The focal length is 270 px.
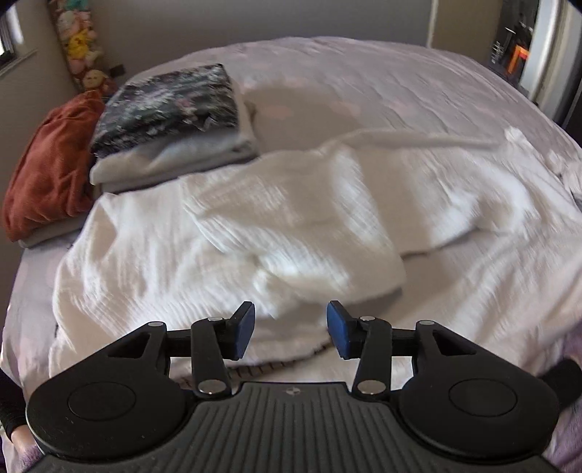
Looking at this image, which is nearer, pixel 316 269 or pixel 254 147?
pixel 316 269

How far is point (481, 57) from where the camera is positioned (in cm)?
151.7

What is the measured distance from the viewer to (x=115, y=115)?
33.4 cm

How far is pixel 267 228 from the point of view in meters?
0.26

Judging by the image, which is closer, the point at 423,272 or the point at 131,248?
the point at 131,248

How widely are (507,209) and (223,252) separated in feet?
1.45

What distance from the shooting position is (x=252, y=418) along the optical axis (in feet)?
0.17

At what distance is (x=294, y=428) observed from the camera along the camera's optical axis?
0.157 feet

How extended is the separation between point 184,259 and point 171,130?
195 millimetres

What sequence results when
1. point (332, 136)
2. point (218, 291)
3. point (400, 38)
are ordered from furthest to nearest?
point (400, 38)
point (332, 136)
point (218, 291)

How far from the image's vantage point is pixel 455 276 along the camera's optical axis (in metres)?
0.31

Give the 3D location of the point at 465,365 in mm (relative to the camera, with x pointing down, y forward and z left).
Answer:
(35, 61, -49)

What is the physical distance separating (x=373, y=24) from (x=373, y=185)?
5.963ft

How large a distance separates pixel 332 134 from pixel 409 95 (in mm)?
323

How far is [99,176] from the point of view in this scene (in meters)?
0.32

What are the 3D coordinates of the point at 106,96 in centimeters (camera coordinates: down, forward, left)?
(-104.7, 138.7, 133.1)

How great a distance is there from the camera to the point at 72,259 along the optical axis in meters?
0.26
